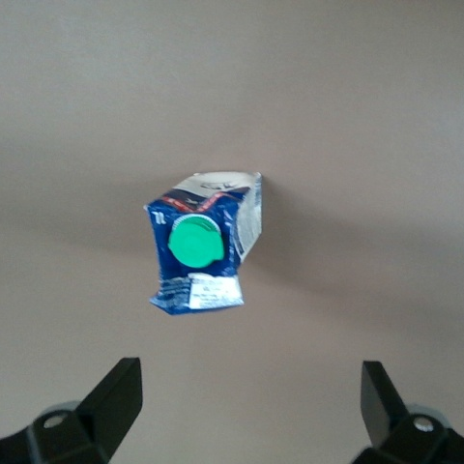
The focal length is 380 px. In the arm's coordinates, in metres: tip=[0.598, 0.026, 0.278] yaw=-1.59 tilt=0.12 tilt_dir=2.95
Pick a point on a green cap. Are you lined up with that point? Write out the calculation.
Green cap: at (194, 242)
Going straight down, the gripper lands at: (272, 229)
Error right in the image ≈ -0.044 m
Error up in the image ≈ 0.037 m, after correcting for the viewing angle (in raw pixels, the point is below the landing spot)
Image right, in the arm's axes = (cos(yaw), sin(yaw)) = (cos(-1.59), sin(-1.59)) = (-0.019, -1.000)
Image up, in the arm's axes = (-sin(yaw), cos(yaw)) = (1.000, -0.019)
Move = error right × image right + error up × image up = -0.044 × (-0.019, -1.000) + 0.037 × (1.000, -0.019) = (0.038, 0.043) m
New position = tip + move = (0.598, 0.026) + (0.038, 0.043) = (0.636, 0.069) m
Distance to move = √(0.038² + 0.043²) = 0.057 m
Lined up (within 0.02 m)? 0.057 ≥ 0.02, so no
